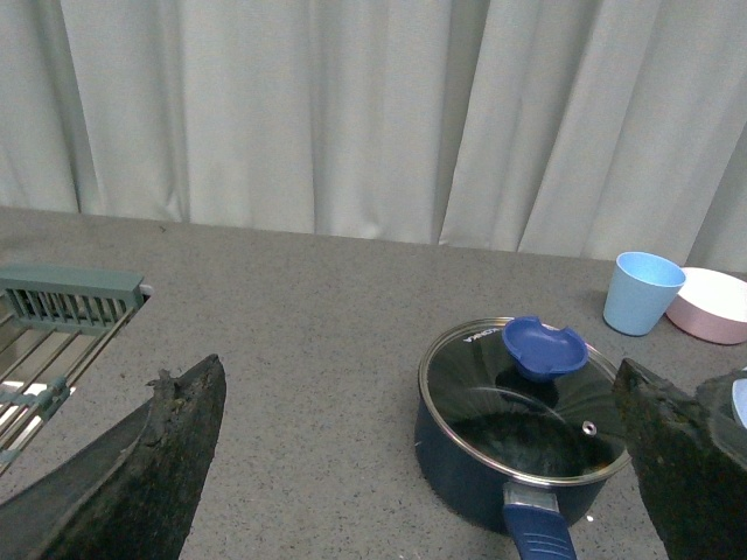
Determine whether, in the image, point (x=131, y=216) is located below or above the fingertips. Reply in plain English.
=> Point (x=131, y=216) appears above the fingertips in the image.
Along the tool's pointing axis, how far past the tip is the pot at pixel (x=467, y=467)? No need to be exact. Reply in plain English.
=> The approach-axis offset between the TCP and the pot at pixel (x=467, y=467) is 14 centimeters.
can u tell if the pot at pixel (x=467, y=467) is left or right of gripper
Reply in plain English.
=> For alignment with the pot at pixel (x=467, y=467), the direction of travel is right.
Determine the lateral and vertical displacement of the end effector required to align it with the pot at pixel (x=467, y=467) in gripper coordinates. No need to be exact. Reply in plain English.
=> The sideways and vertical offset from the gripper's axis to the pot at pixel (x=467, y=467) is 6 centimeters to the right and 20 centimeters down.
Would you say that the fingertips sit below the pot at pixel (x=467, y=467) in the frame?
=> No.
